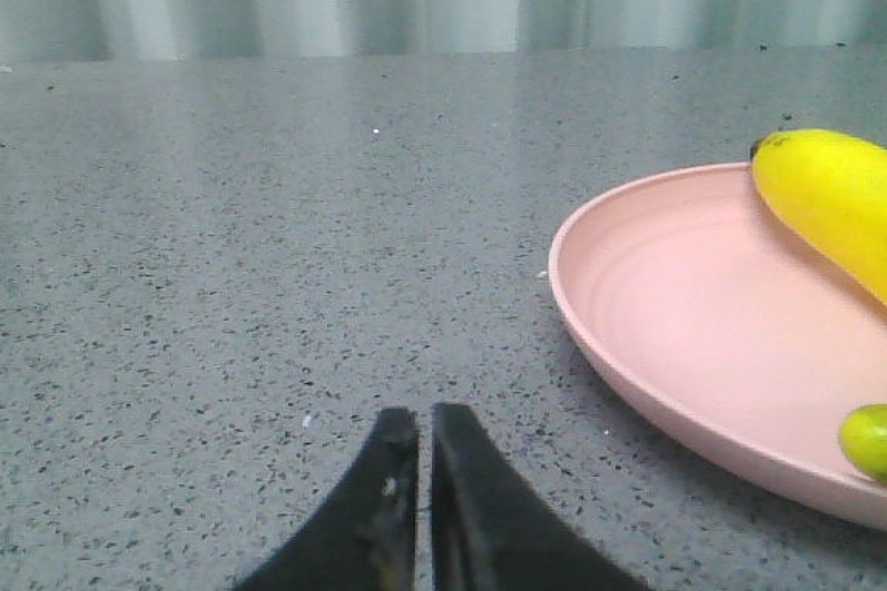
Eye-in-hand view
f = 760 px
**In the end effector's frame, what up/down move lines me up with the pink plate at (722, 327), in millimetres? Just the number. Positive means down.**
34

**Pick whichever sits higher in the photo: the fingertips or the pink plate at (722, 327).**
the pink plate at (722, 327)

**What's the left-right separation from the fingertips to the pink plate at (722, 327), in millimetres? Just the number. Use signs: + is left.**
-105

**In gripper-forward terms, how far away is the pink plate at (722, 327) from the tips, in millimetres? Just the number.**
139

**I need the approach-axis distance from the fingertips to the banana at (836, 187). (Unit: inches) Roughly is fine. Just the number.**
6

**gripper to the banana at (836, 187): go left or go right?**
right

